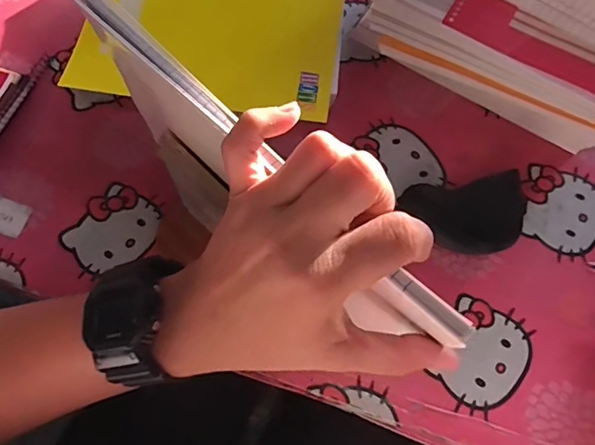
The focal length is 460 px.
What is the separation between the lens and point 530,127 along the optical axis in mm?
445

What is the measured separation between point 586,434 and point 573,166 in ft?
0.75

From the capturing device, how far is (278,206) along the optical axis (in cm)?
18.0

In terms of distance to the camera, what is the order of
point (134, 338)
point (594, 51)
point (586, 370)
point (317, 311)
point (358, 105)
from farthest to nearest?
point (358, 105) > point (586, 370) > point (594, 51) > point (134, 338) > point (317, 311)

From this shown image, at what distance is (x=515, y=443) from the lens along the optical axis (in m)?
0.36

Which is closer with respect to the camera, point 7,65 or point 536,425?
point 536,425

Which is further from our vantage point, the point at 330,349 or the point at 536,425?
the point at 536,425

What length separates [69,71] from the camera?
1.356ft

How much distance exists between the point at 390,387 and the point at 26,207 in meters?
0.34

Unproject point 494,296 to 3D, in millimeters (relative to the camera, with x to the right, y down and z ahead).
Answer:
(163, 61, 396)

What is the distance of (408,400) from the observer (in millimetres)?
365

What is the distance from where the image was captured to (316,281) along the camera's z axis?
171 mm

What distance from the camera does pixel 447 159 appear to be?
17.26 inches

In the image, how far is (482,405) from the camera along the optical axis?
0.37 m

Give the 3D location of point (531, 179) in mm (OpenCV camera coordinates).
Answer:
(215, -41, 435)

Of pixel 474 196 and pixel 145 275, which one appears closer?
pixel 145 275

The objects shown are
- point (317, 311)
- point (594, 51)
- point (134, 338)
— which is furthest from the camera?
point (594, 51)

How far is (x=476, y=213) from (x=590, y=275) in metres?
0.11

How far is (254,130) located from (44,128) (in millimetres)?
340

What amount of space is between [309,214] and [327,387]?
233mm

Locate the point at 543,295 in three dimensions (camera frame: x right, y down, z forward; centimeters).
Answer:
(20.5, 6.0, 40.1)

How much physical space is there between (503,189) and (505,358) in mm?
139

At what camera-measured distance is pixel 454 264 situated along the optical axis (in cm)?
40.2
